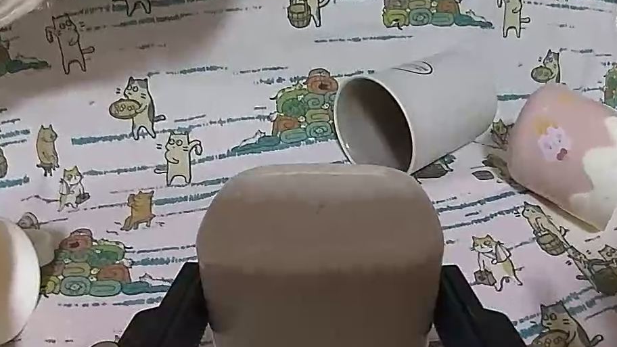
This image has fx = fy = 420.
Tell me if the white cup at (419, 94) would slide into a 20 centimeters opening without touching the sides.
Yes
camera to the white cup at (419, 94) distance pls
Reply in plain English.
Somewhere near 26.4 centimeters.
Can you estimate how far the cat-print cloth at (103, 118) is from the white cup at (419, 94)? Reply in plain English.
Straight line: 24.8 centimeters.
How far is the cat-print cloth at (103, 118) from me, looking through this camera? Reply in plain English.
Roughly 31.1 centimeters.
